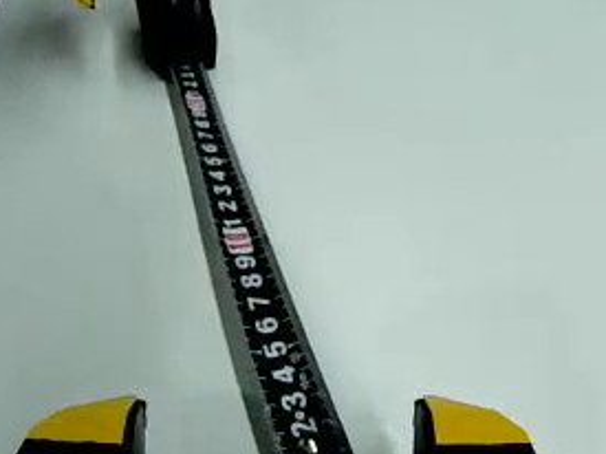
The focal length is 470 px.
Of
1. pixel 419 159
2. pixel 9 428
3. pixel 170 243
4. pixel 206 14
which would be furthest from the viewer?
pixel 206 14

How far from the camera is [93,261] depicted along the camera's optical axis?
19.1 centimetres

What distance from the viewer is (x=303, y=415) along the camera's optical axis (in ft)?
0.482

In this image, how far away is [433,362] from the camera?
0.539 ft

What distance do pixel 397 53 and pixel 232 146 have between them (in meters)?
0.135

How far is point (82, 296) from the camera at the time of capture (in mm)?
180

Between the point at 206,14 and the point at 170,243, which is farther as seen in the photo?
the point at 206,14

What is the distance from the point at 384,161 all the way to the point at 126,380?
6.00 inches

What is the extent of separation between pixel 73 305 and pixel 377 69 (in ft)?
0.721

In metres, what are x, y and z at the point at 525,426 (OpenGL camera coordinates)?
(0.081, -0.075, -0.147)

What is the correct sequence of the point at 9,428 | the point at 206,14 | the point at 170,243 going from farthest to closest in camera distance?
1. the point at 206,14
2. the point at 170,243
3. the point at 9,428

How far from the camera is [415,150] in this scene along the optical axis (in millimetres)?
228

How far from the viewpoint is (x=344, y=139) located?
0.237 metres

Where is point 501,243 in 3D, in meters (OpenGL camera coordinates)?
(0.087, -0.009, -0.194)

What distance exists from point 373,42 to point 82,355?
0.261 m

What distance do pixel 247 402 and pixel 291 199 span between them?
0.095 m

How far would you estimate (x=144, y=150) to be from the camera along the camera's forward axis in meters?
0.240

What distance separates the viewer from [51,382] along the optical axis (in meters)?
0.155

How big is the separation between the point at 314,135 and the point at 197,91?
0.077 metres

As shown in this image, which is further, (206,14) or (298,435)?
(206,14)

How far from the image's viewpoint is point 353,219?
203 millimetres

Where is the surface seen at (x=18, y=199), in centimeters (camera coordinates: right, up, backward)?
(-15.3, 1.1, -21.8)

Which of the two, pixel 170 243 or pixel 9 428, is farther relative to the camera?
pixel 170 243
